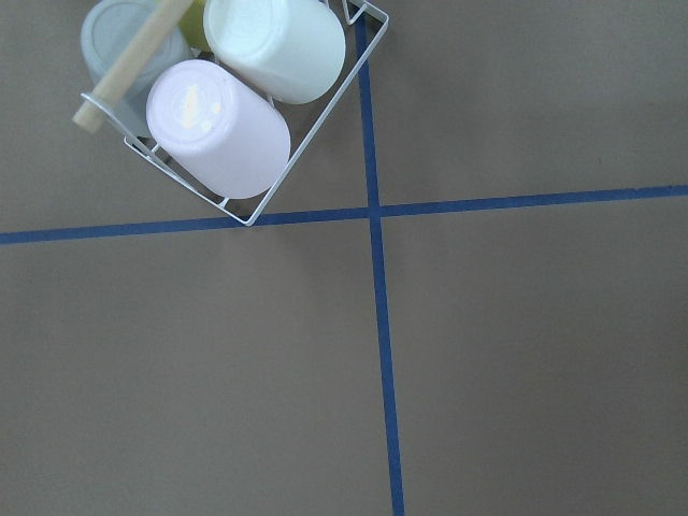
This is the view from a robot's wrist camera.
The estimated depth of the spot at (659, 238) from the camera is 44 centimetres.
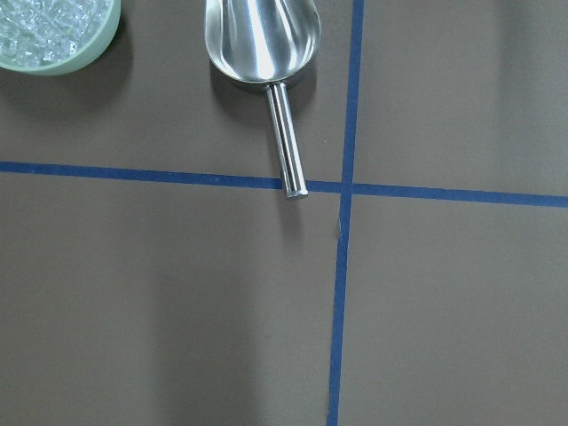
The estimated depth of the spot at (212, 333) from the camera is 37 centimetres.
